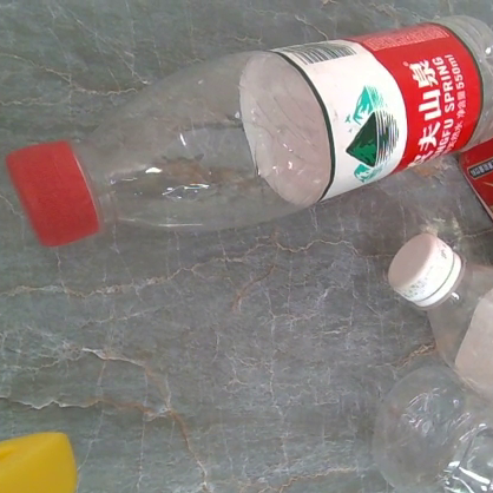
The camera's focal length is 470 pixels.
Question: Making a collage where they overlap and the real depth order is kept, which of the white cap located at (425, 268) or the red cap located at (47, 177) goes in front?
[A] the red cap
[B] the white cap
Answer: A

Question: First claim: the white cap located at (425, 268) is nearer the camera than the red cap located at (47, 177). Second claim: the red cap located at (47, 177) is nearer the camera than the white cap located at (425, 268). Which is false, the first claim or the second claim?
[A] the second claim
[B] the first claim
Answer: B

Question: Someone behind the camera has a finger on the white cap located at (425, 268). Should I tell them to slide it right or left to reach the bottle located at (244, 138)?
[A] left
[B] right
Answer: A

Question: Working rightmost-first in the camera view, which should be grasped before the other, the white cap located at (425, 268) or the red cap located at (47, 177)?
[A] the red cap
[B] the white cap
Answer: B

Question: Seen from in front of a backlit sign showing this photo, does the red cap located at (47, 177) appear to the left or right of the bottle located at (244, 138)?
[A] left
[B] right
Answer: A

